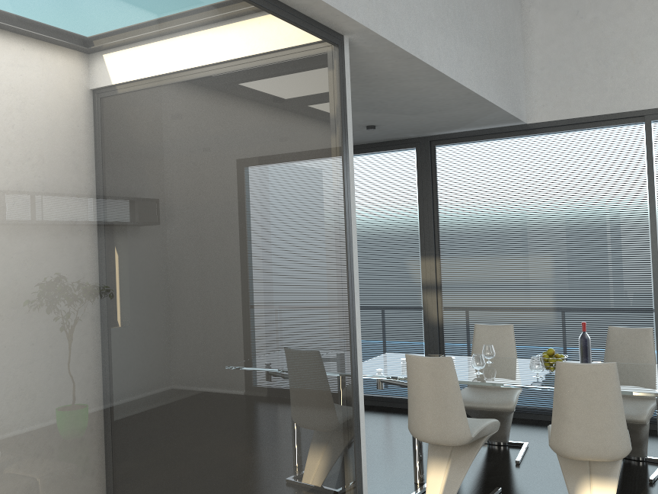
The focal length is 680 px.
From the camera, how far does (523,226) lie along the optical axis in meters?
6.21

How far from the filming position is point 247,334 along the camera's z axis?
256cm

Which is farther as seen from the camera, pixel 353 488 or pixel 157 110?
pixel 353 488

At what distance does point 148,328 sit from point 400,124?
422 centimetres

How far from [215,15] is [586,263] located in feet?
14.9

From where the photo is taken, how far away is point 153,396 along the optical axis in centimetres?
212

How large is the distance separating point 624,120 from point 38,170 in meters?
5.28

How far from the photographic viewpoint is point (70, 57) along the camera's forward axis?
1875 mm

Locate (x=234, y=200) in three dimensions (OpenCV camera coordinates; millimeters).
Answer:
(-353, -172, 2512)

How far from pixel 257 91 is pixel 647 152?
4.25 meters

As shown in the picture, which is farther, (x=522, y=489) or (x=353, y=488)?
(x=522, y=489)

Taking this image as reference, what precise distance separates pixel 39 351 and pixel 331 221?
1646 millimetres

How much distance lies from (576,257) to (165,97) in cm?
473

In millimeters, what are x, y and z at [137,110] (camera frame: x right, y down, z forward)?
(-596, -423, 2093)

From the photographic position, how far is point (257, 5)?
2692mm

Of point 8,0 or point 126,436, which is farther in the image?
point 126,436

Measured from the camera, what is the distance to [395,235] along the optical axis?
684 centimetres

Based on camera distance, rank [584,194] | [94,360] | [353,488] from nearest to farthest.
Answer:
[94,360] → [353,488] → [584,194]

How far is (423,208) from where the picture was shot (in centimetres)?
668

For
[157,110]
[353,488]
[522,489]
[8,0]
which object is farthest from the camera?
[522,489]

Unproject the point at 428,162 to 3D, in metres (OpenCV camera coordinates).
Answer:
(0.98, -0.83, 6.64)

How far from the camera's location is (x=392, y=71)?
4.07 m

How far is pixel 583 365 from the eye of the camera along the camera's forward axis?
3.72 metres
